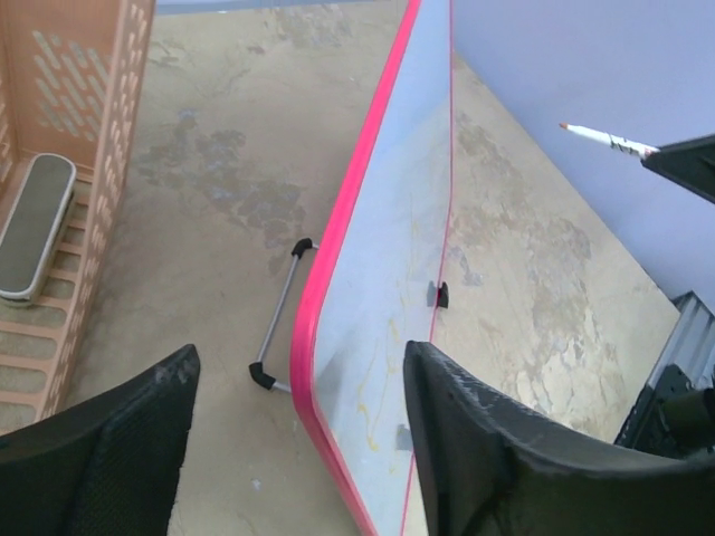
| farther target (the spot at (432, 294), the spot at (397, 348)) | the spot at (432, 294) |
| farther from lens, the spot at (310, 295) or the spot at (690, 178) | the spot at (690, 178) |
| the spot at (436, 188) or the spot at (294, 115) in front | the spot at (436, 188) |
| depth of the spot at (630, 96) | 75.2 cm |
